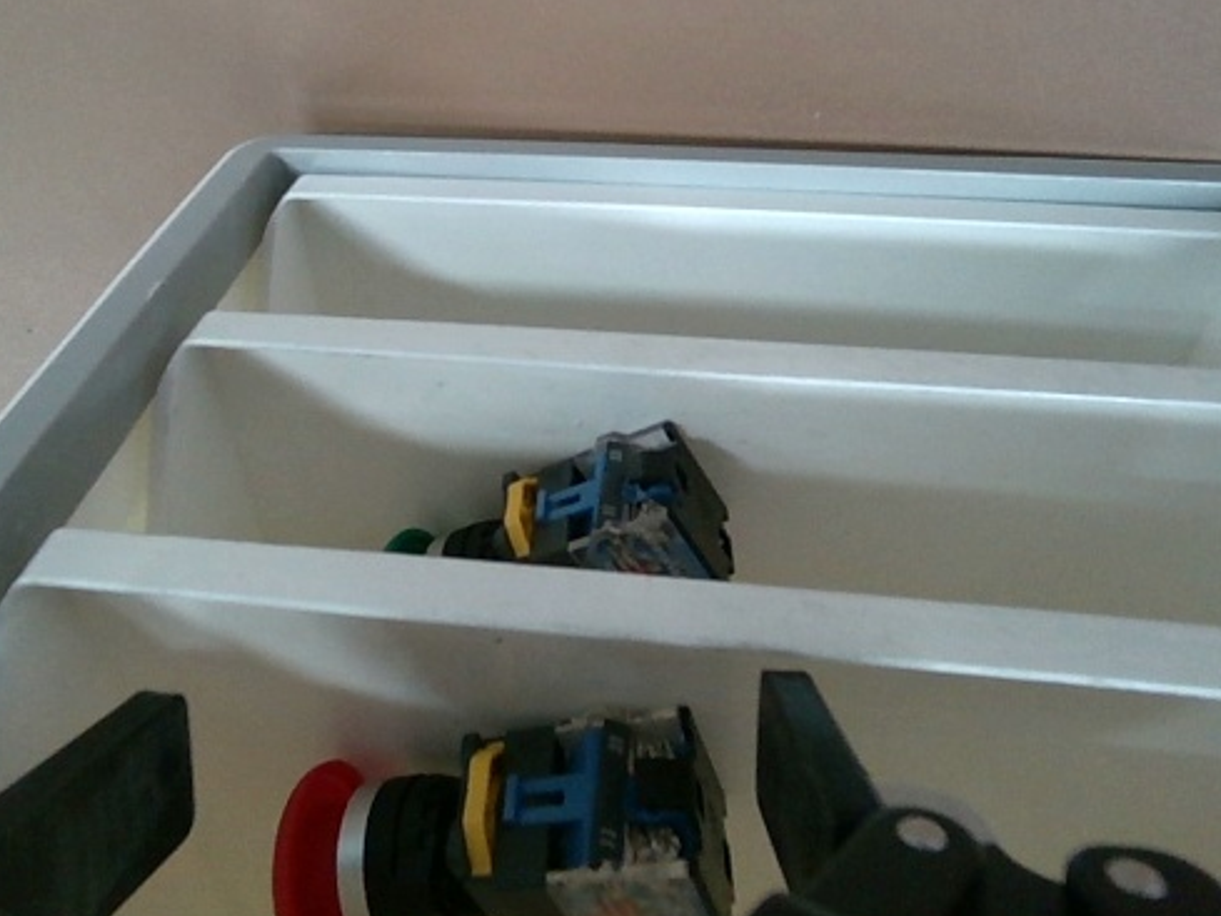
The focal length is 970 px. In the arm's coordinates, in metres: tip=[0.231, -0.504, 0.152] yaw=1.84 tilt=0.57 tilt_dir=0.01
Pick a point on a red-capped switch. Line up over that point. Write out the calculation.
Red-capped switch: at (503, 839)
Spot straight below the gripper: (481, 692)
Gap right in the picture ≈ 0.008 m
Gap up in the picture ≈ -0.010 m
Picture right, in the arm's axes = (cos(yaw), sin(yaw)) = (cos(1.84), sin(1.84)) = (-0.266, 0.964)
Picture up, in the arm's axes = (-sin(yaw), cos(yaw)) = (-0.964, -0.266)
Move = gap right × picture right + gap up × picture up = 0.008 × (-0.266, 0.964) + (-0.010) × (-0.964, -0.266) = (0.008, 0.010) m
Goal = tip + move = (0.231, -0.504) + (0.008, 0.010) = (0.239, -0.494) m
Length of the move = √(0.008² + 0.010²) = 0.013 m
Lined up before moving (within 0.02 m)? 0.013 < 0.02, so yes
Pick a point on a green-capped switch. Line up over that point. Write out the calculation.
Green-capped switch: at (605, 510)
Spot straight below the gripper: (481, 692)
Gap right in the picture ≈ 0.018 m
Gap up in the picture ≈ 0.000 m
Picture right, in the arm's axes = (cos(yaw), sin(yaw)) = (cos(1.84), sin(1.84)) = (-0.266, 0.964)
Picture up, in the arm's axes = (-sin(yaw), cos(yaw)) = (-0.964, -0.266)
Move = gap right × picture right + gap up × picture up = 0.018 × (-0.266, 0.964) + 0.000 × (-0.964, -0.266) = (-0.005, 0.017) m
Goal = tip + move = (0.231, -0.504) + (-0.005, 0.017) = (0.226, -0.487) m
Length of the move = √((-0.005)² + 0.017²) = 0.018 m
Lined up before moving (within 0.02 m)? 0.018 < 0.02, so yes
